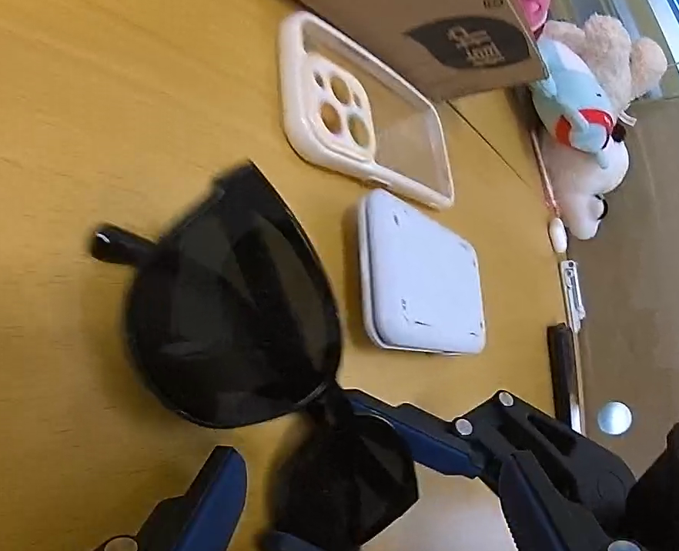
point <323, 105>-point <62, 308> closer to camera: Point <62, 308>
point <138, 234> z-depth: 12 centimeters
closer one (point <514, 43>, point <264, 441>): Point <264, 441>
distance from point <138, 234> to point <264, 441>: 7 centimeters
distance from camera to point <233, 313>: 11 centimeters
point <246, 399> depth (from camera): 11 centimeters
